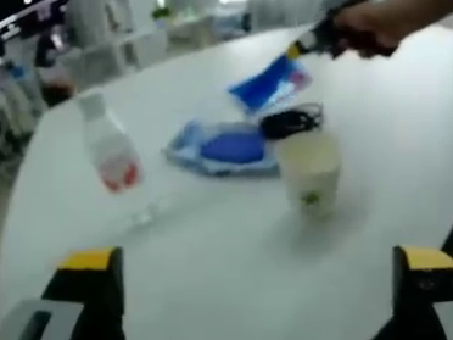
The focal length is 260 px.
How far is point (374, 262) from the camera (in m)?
0.22
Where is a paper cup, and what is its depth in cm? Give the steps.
Location: (307, 155)
Endpoints: (302, 133), (323, 215)
Apparent size = √((323 - 302)² + (215 - 133)²) = 85 px
Physical size ≈ 9.4 cm
Depth = focal length × physical size / apparent size = 260 × 9.4 / 85 = 28.8 cm
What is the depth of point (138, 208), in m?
0.33
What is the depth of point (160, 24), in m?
3.07
